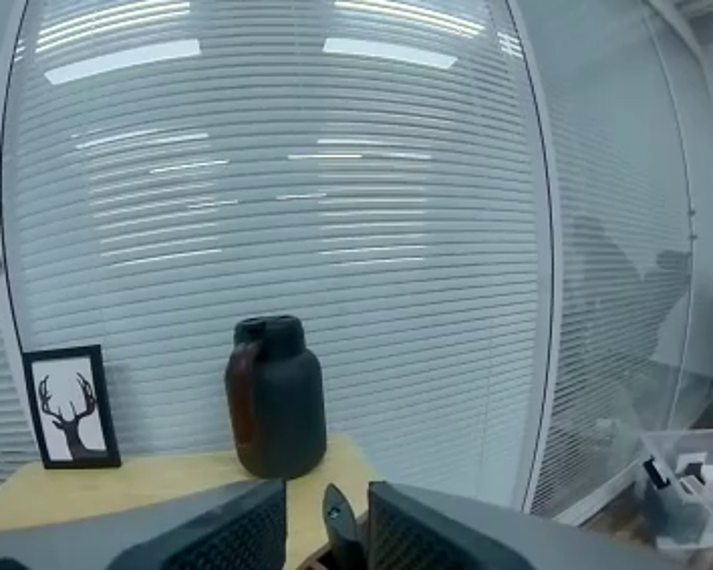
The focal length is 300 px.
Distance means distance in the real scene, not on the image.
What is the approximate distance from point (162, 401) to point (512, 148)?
0.877m

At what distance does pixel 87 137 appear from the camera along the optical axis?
1.268 ft

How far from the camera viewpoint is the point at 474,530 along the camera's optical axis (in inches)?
2.34

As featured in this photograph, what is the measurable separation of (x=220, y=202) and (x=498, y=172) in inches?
22.00

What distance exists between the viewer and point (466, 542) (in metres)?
0.054

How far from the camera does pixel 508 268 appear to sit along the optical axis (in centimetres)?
64.5

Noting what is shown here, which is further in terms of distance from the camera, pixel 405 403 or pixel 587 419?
pixel 587 419

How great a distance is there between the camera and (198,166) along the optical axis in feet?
1.477

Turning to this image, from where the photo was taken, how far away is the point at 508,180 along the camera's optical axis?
2.098ft

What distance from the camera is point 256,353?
0.315 m

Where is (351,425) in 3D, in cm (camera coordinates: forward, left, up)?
(53.7, 0.6, -26.8)

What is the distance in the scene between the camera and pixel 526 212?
658mm

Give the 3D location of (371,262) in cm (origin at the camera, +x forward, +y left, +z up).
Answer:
(54.3, -2.7, 4.0)

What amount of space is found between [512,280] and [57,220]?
889 millimetres

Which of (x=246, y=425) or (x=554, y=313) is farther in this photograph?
(x=554, y=313)

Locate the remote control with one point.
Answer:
[339, 526]

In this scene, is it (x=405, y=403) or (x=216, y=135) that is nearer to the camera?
(x=216, y=135)

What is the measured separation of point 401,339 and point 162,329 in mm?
426
